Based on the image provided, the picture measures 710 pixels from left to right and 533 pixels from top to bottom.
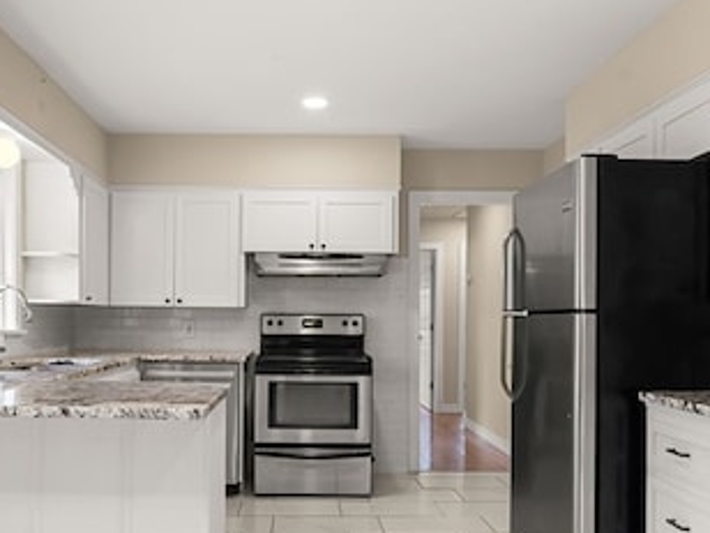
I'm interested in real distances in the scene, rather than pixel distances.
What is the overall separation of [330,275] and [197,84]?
1983 millimetres

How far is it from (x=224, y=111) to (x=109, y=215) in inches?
47.3

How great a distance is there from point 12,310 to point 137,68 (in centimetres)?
158

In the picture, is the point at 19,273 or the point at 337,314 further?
the point at 337,314

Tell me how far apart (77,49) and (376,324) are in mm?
3054

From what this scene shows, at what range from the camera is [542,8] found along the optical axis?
3480 mm

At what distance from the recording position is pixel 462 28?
12.1 feet

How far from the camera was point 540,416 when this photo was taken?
3.36 m

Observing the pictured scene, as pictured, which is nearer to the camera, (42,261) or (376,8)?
(376,8)

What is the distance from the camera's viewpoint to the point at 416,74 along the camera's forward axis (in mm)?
4351

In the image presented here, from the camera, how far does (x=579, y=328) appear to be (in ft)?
9.84

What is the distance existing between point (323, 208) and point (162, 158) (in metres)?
1.20

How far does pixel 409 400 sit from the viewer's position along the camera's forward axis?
606 cm

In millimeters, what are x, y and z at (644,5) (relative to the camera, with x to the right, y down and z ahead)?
(1187, -1068, 3482)

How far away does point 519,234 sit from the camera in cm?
365

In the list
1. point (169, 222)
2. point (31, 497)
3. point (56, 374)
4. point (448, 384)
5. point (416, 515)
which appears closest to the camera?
point (31, 497)

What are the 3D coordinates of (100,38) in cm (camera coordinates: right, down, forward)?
(-119, -106, 374)

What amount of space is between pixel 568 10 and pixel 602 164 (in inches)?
34.0

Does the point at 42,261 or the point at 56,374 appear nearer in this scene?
the point at 56,374

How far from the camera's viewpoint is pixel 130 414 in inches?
85.8

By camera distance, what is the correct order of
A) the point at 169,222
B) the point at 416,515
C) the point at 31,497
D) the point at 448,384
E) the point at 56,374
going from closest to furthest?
the point at 31,497, the point at 56,374, the point at 416,515, the point at 169,222, the point at 448,384

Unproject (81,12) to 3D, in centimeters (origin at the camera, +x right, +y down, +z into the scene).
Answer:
(-117, -108, 345)

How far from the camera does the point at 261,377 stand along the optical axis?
5293mm
